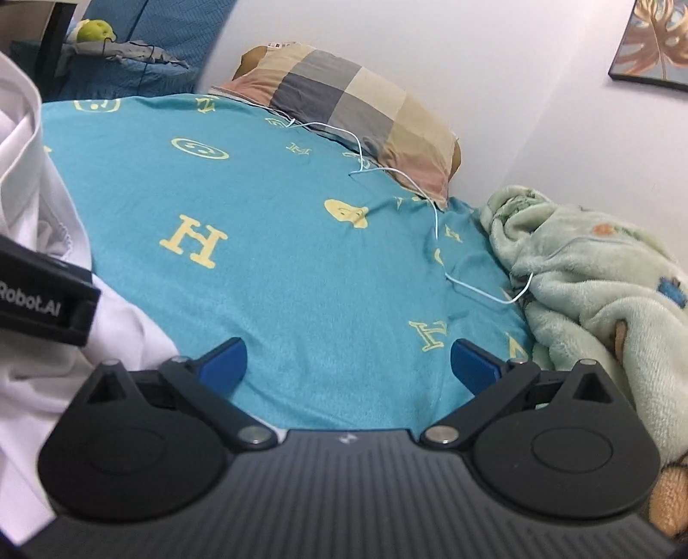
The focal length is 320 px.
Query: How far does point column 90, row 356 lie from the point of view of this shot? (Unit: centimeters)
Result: 8.2
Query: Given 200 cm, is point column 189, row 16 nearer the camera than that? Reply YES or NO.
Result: YES.
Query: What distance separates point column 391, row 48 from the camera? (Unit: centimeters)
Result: 96.2
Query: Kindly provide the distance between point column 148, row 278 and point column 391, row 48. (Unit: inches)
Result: 45.9
